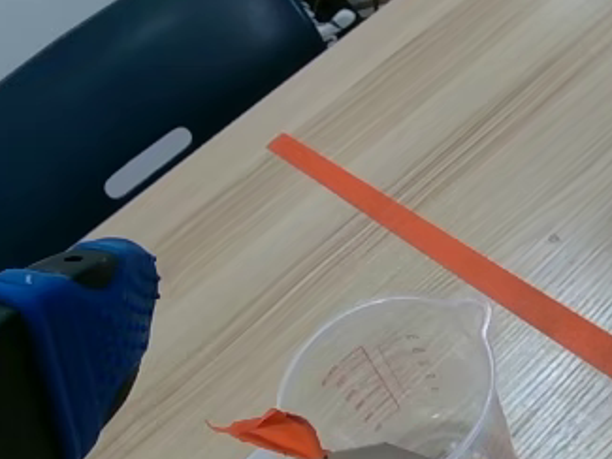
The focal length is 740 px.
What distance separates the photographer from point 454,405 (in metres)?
0.369

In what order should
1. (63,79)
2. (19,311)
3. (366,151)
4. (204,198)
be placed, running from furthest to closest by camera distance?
(63,79) → (204,198) → (366,151) → (19,311)

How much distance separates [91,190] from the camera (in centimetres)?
76.5

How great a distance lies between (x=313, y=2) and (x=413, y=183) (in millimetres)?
1629

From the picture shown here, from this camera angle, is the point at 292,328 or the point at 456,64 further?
the point at 456,64

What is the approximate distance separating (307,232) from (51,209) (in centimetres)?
33.9

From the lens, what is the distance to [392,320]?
326 millimetres

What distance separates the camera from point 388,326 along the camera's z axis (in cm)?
32.9

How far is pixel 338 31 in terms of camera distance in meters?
1.966

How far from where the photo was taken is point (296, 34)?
30.11 inches

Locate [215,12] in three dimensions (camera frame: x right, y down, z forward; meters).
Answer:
(-0.089, -0.215, 0.756)

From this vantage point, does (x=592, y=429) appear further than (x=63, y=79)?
No

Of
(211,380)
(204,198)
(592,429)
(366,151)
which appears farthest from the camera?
(204,198)

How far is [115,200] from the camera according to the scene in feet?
2.561

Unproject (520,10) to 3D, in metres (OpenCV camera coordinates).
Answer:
(0.172, -0.176, 0.598)

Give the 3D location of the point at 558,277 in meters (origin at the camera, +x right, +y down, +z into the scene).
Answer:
(0.139, 0.026, 0.401)

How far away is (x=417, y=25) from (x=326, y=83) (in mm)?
94

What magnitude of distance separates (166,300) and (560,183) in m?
0.275

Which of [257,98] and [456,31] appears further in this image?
[257,98]

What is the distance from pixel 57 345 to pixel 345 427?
10.67 inches

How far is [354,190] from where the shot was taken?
0.523m

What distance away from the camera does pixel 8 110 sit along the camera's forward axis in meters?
0.725
